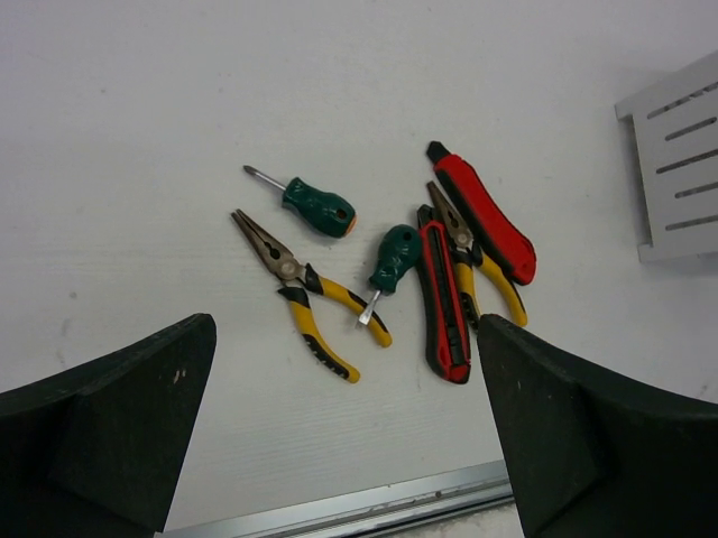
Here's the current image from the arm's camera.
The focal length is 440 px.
Query: Distance of pixel <73, 77> from the lens? In cm, please. Tell me briefly.
Result: The distance between the lens and pixel <73, 77> is 32 cm.
Query: Which is nearer in depth, pixel <559, 396> or pixel <295, 156>? Tell me briefly.
Result: Of the two, pixel <559, 396> and pixel <295, 156>, the one nearest the camera is pixel <559, 396>.
Query: Depth estimate for pixel <55, 96>, please. In cm, please. Tell me briefly.
Result: The distance between the lens and pixel <55, 96> is 31 cm.
Query: Say the depth of pixel <615, 84>. In cm, please. Tell me briefly.
Result: Pixel <615, 84> is at a depth of 51 cm.
